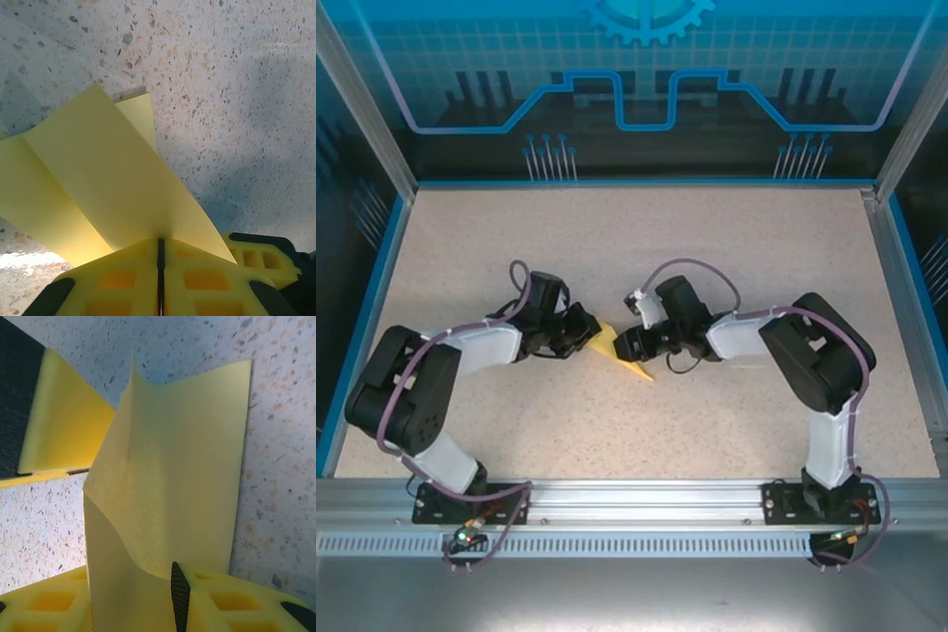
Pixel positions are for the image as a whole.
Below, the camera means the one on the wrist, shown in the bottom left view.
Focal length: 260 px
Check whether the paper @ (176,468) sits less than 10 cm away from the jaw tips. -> yes
